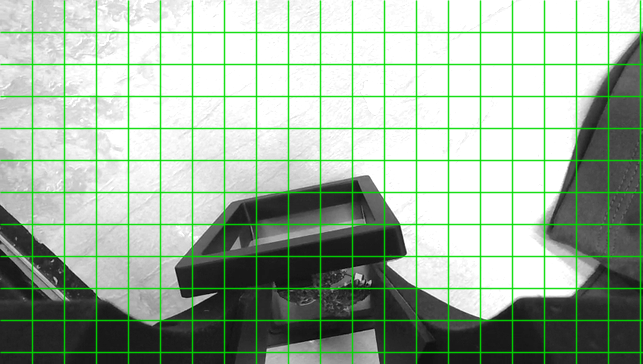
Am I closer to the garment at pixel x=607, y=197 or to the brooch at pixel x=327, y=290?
brooch
